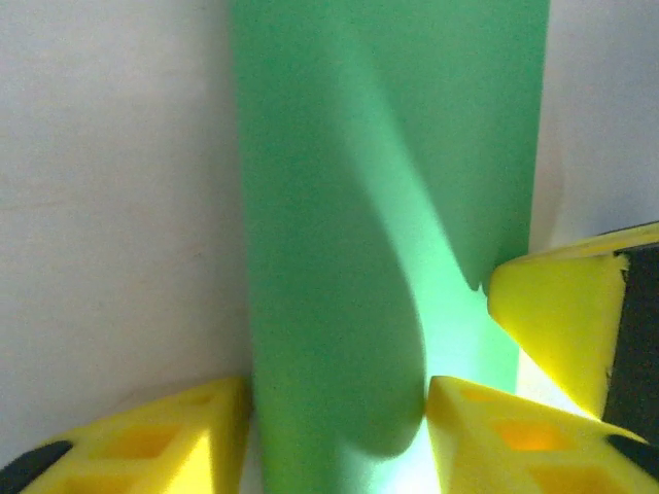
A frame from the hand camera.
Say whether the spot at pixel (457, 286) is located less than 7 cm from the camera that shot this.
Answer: No
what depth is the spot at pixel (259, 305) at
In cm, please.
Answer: Approximately 8.1 cm.
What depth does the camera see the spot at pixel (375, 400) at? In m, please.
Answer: Estimated at 0.088 m.
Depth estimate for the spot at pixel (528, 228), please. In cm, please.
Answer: It's roughly 11.2 cm from the lens.
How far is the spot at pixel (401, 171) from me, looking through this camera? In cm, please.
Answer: Roughly 8.6 cm from the viewpoint.
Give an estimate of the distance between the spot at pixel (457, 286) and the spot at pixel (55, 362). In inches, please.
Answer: Estimated: 3.5 in.
